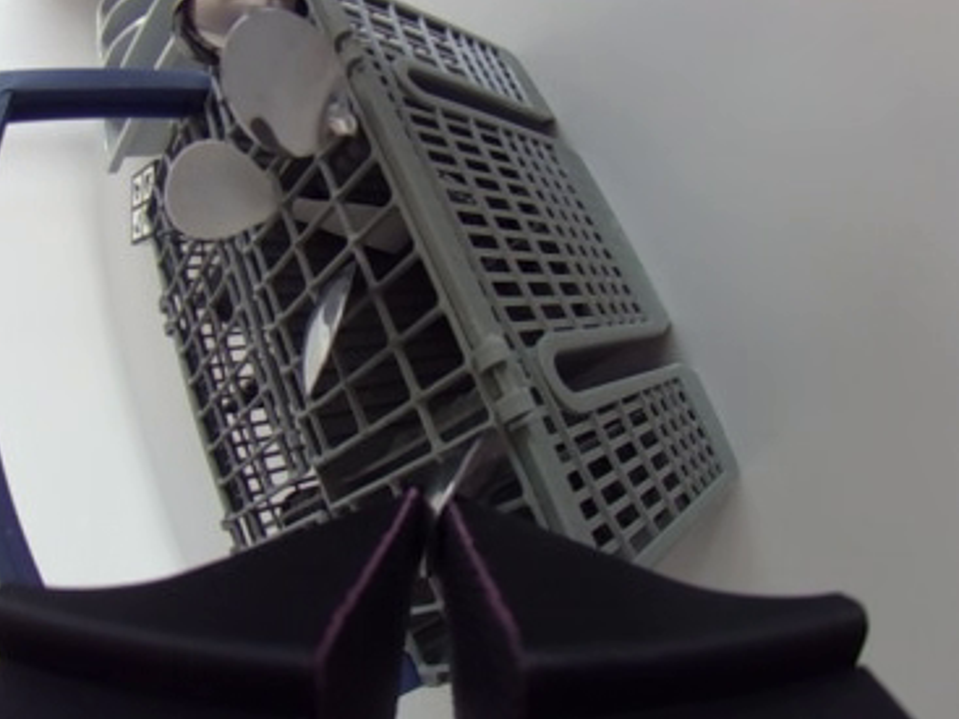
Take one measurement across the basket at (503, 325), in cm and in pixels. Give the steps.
True span ≈ 17.9 cm
Opposite edges: (191, 396), (603, 196)
Apparent span = √((603 − 191)² + (396 − 196)²) = 458 px
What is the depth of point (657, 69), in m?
0.201
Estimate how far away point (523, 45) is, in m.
0.241
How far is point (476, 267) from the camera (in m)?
0.140
